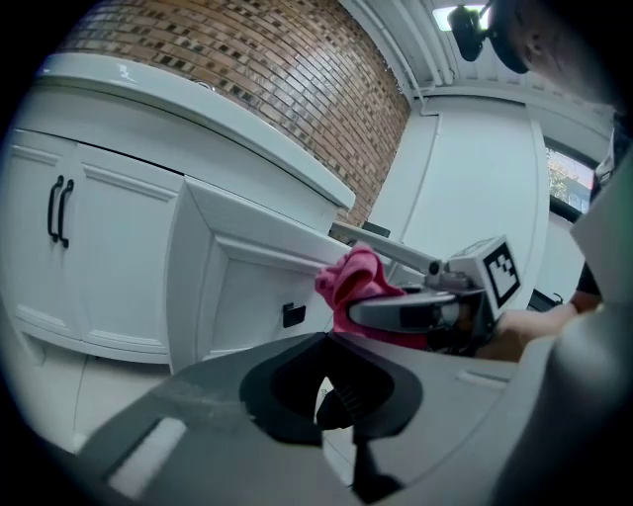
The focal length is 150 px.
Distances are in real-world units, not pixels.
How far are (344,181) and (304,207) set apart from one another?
2.589 ft

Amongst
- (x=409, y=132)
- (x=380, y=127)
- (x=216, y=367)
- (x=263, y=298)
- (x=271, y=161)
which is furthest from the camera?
(x=409, y=132)

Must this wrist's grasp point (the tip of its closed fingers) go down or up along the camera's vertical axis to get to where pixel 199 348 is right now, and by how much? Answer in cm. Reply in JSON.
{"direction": "down", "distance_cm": 4.7}

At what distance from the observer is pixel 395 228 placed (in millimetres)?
1168

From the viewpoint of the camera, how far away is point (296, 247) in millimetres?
153

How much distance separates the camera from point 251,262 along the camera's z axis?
0.13m

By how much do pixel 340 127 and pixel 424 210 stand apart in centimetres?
88.5

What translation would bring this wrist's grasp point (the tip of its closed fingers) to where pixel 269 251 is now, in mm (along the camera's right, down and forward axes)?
(-55, -57, 27)

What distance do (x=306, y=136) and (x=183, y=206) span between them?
2.981 feet

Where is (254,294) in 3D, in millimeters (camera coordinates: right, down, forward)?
(-68, 41, 148)

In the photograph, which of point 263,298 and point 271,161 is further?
point 271,161

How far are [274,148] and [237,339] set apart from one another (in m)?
0.32

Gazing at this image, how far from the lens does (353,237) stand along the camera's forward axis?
2.524ft

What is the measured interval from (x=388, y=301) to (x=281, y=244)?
11.4 centimetres

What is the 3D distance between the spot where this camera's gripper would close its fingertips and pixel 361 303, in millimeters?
40

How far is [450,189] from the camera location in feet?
2.97

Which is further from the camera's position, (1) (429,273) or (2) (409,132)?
(2) (409,132)

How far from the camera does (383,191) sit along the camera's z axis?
1.29m

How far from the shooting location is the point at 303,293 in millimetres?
194

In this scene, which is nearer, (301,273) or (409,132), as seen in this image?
(301,273)

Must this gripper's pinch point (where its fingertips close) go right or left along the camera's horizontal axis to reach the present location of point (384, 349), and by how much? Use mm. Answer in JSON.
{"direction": "right", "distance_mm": 30}

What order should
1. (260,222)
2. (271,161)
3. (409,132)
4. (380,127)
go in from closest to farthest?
(260,222)
(271,161)
(380,127)
(409,132)

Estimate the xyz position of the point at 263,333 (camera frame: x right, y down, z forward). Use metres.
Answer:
(-0.072, 0.103, 0.175)

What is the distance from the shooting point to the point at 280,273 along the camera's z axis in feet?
0.52

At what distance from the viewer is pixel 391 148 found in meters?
1.17

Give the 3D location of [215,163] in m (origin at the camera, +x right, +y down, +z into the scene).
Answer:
(-0.195, -0.172, 0.221)

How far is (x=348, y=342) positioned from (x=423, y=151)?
5.647 feet
